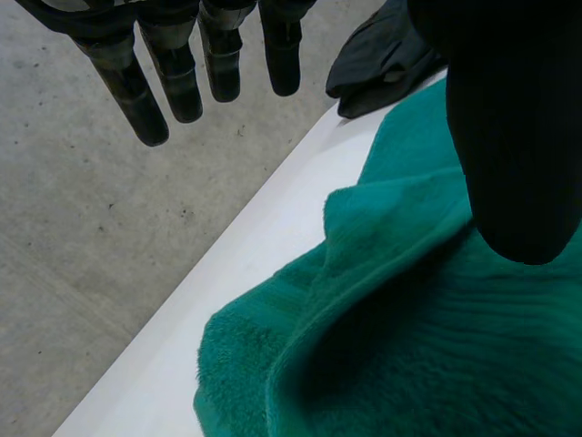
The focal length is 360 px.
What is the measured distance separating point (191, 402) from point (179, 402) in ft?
0.064

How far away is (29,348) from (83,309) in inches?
3.03

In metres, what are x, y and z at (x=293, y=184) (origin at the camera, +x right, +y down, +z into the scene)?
(0.002, -0.056, 0.537)

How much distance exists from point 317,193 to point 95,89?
43.2 cm

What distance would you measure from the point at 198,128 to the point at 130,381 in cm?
44.9

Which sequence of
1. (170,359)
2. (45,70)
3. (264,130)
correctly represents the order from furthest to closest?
(264,130) > (45,70) > (170,359)

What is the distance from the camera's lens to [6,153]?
1.656ft

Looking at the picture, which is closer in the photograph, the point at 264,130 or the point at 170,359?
the point at 170,359

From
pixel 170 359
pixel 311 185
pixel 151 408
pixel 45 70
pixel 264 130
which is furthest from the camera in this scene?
pixel 264 130

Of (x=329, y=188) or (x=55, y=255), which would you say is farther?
(x=55, y=255)

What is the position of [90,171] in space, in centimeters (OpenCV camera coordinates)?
(-31.8, -7.9, 55.9)

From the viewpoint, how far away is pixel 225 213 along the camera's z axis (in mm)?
675

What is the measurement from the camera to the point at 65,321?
511 millimetres

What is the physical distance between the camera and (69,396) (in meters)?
0.499

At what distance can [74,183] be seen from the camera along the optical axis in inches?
21.46

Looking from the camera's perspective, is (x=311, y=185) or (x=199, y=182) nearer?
(x=311, y=185)

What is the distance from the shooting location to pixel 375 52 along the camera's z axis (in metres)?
0.474

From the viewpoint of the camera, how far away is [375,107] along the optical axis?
0.498 metres

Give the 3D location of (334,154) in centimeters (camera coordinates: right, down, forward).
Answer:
(5.8, -9.2, 48.9)

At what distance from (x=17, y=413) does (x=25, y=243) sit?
0.225 m

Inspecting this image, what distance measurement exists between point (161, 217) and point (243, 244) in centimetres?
20.0

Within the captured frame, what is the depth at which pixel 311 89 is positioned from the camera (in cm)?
84.7

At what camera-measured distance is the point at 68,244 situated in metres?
0.528
